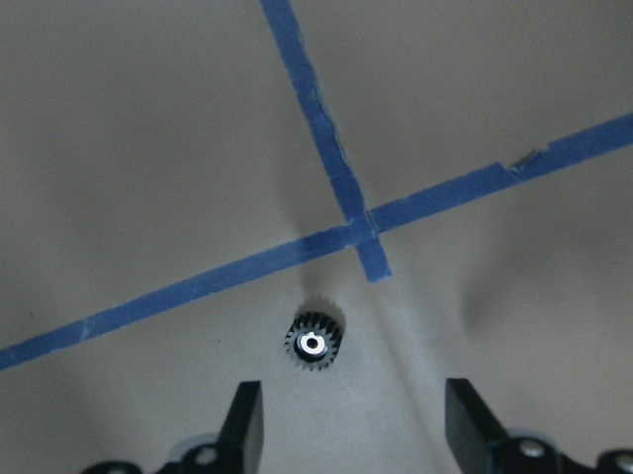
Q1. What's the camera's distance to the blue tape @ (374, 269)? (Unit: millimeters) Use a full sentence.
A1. The camera is separated from the blue tape @ (374, 269) by 180 millimeters.

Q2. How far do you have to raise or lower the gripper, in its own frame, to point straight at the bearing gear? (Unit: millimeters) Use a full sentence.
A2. The up/down offset of the bearing gear from the tool axis, in the gripper's frame, is 14 millimeters up.

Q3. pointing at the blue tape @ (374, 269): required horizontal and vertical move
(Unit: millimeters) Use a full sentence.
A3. Getting the TCP in line with the blue tape @ (374, 269) takes 10 millimeters right and 44 millimeters up.

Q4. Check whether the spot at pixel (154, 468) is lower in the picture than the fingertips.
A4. Yes.

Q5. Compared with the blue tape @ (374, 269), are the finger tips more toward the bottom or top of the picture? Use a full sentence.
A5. The finger tips are closer to the bottom edge than the blue tape @ (374, 269).

